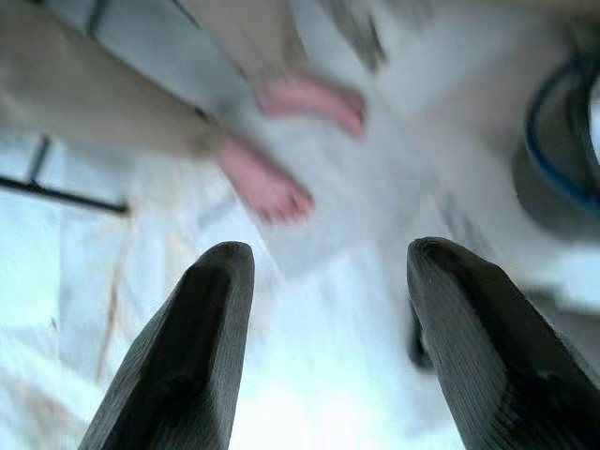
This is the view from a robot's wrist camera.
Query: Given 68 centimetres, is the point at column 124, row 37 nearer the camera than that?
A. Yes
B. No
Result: B. No
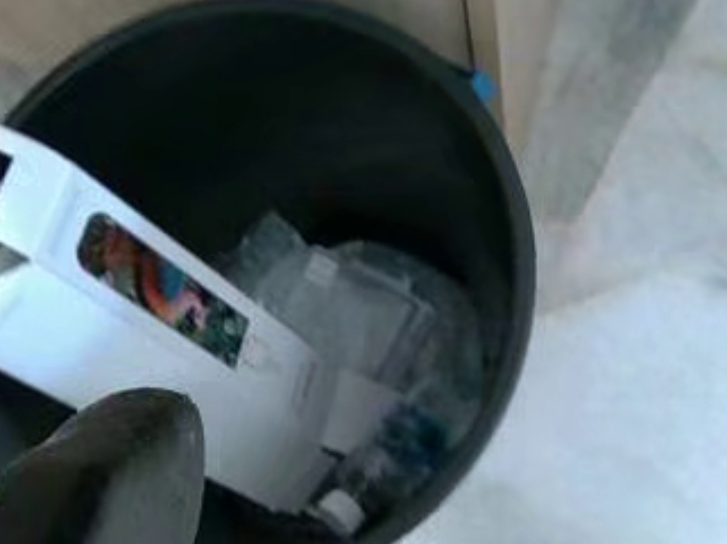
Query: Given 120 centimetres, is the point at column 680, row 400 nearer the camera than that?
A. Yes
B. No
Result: A. Yes
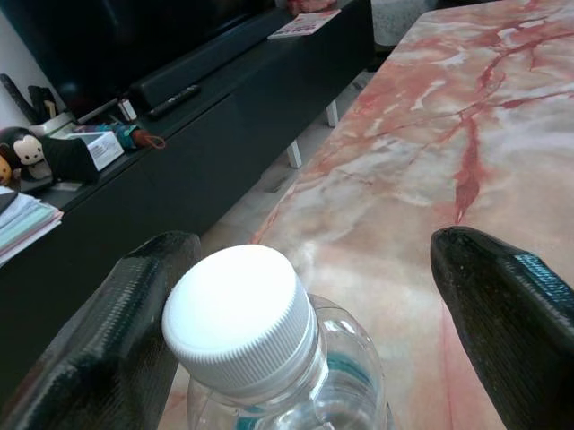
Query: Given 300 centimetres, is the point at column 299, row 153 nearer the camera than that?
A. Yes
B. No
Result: A. Yes
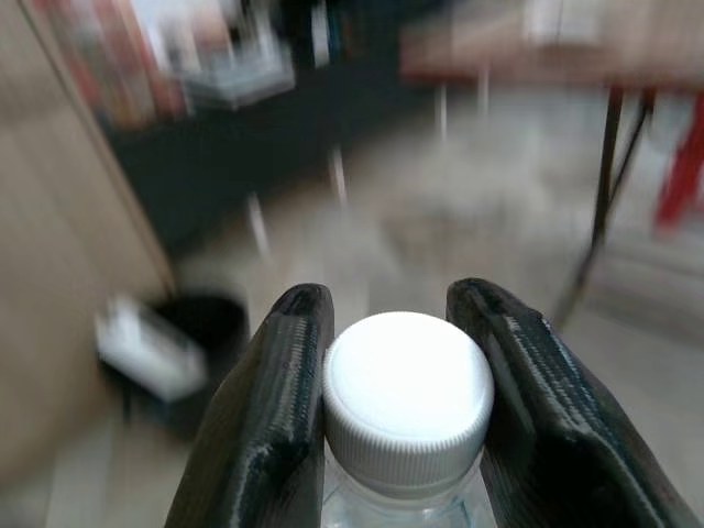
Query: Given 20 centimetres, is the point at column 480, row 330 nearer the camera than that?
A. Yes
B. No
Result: A. Yes
